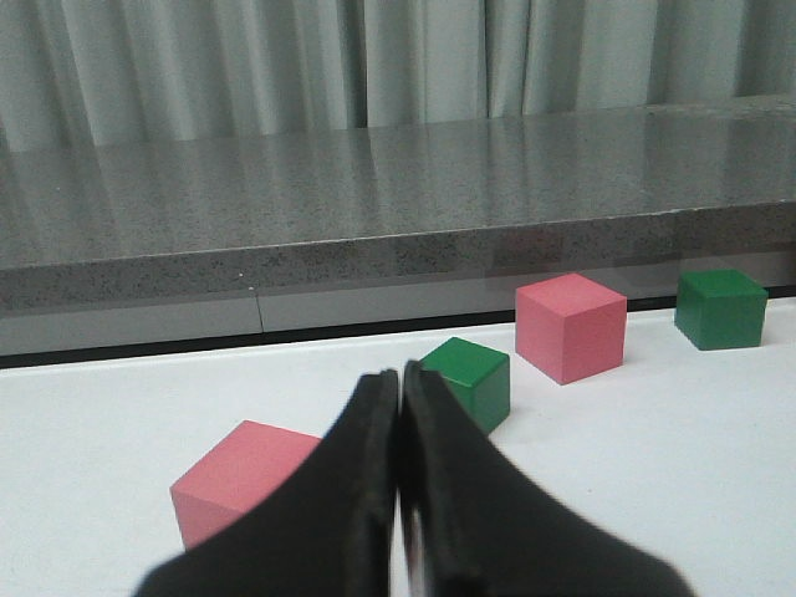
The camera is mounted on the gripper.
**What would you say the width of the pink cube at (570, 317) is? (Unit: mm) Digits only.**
83

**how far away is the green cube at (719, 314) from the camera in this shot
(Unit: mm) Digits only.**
484

